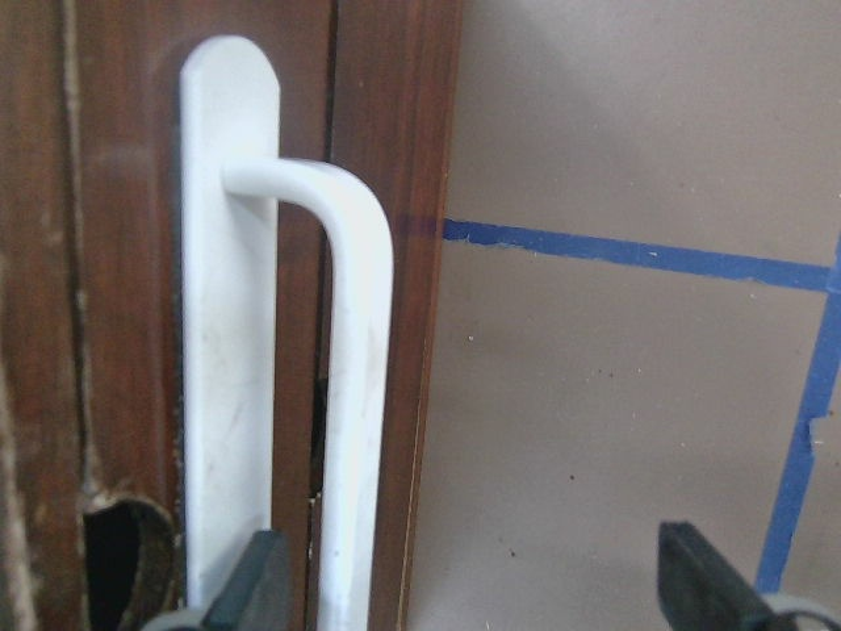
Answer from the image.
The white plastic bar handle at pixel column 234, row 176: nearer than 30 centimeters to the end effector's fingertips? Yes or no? Yes.
